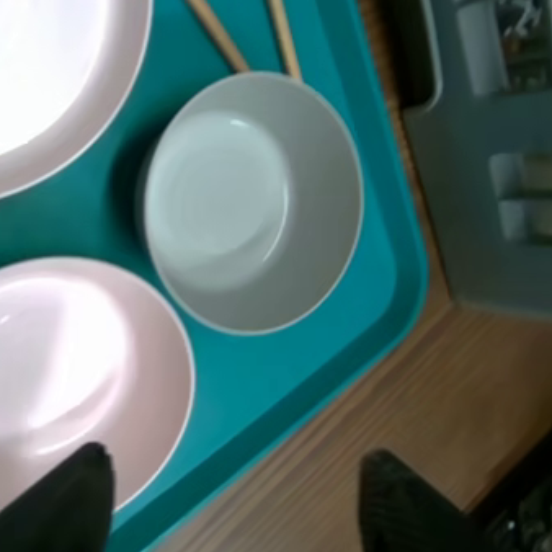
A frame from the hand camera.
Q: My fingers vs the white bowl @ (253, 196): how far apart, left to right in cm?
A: right: 0.8 cm
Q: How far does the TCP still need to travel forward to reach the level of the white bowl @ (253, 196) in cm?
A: about 21.0 cm
